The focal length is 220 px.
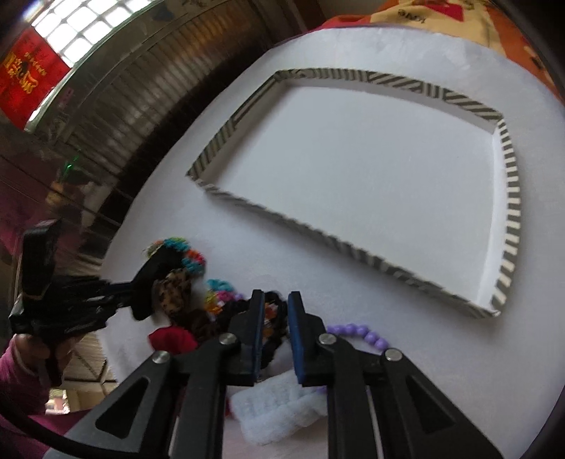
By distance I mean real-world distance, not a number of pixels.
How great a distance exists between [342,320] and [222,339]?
0.10 meters

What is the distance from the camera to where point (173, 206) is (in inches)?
11.31

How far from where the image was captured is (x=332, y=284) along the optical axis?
16.5 centimetres

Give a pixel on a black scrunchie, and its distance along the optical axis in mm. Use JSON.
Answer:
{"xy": [275, 299], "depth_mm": 153}

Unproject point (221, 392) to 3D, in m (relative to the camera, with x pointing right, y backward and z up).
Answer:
(-0.017, -0.057, -0.049)

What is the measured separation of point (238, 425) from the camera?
14.6 cm

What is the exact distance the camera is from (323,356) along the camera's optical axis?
0.07m

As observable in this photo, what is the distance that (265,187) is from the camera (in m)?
0.23

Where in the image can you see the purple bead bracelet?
(357, 332)

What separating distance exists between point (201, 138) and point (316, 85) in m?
0.21

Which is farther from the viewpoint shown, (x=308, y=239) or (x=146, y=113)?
(x=146, y=113)

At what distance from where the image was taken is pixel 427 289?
4.64 inches

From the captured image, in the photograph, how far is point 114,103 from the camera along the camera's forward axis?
0.29m

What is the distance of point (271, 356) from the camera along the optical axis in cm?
14.1

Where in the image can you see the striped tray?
[509,197]

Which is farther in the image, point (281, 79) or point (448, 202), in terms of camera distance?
point (281, 79)

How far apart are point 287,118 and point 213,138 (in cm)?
10.1

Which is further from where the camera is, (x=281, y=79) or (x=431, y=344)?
(x=281, y=79)

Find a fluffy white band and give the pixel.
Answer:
[275,405]

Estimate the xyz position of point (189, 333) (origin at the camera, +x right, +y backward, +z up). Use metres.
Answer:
(-0.071, -0.163, -0.079)

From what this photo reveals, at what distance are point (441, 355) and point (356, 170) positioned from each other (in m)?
0.18
